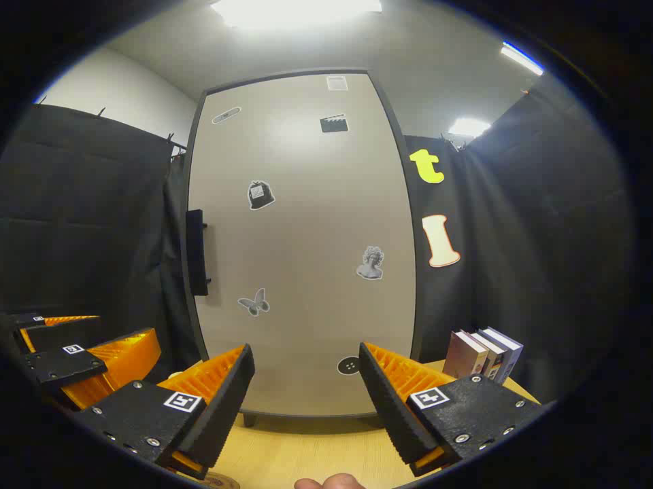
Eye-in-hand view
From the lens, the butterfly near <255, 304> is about 31 centimetres away.
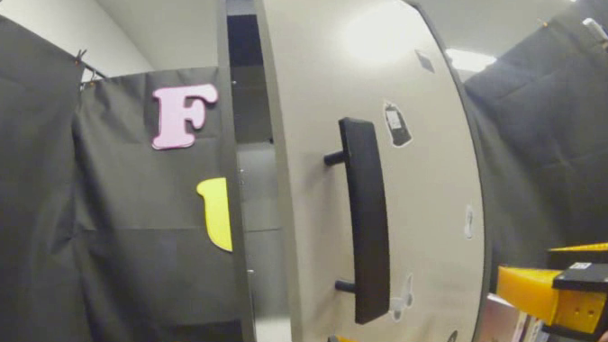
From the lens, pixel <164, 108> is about 105 centimetres away.
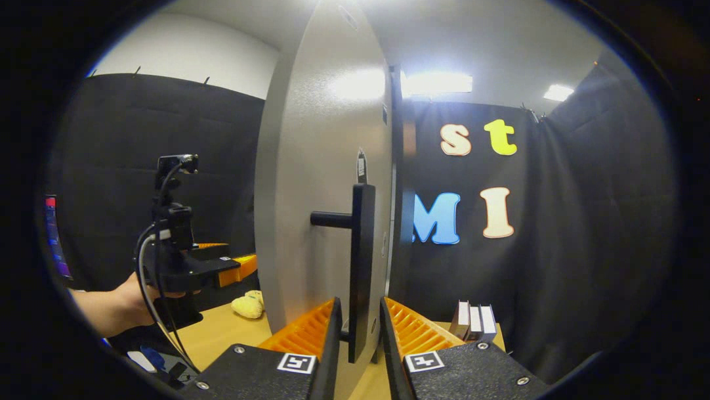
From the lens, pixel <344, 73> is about 17 centimetres away.
